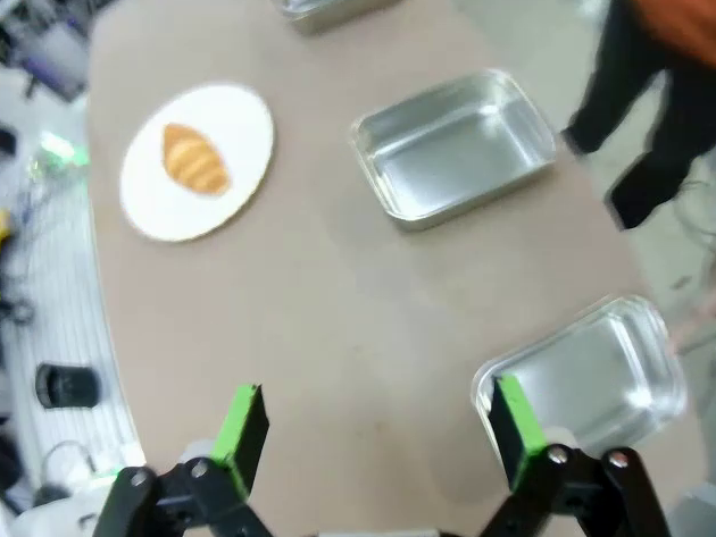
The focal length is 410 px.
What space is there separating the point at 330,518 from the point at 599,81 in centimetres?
111.3

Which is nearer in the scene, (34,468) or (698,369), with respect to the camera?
(34,468)

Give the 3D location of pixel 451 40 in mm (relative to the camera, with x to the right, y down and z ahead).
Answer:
(121, -295, 465)

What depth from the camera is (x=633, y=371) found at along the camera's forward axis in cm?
32.9

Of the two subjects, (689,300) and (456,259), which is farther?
(689,300)

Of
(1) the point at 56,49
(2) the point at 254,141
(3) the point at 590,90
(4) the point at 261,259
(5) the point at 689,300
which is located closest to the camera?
(4) the point at 261,259

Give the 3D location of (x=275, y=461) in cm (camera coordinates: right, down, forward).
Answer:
(-8.3, 19.3, 37.5)

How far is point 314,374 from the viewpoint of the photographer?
0.390m

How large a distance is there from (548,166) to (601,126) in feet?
3.053

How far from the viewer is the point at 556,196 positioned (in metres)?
0.390

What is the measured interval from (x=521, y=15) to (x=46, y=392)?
2092 mm

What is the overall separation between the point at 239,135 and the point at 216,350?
25.8 cm

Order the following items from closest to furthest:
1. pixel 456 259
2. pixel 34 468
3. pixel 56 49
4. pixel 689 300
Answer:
pixel 456 259 < pixel 34 468 < pixel 689 300 < pixel 56 49

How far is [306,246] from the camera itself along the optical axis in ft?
1.398

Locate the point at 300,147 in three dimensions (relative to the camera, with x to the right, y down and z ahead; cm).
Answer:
(-6.7, -14.2, 46.1)

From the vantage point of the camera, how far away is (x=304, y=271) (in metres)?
0.419

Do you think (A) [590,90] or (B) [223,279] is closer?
(B) [223,279]

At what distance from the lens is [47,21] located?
1319 millimetres

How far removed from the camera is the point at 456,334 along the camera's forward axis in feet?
1.229

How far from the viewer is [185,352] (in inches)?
16.68

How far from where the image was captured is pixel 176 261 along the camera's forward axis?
0.455 metres

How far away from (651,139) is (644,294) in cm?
67.0

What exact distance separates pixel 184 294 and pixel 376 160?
0.264 meters
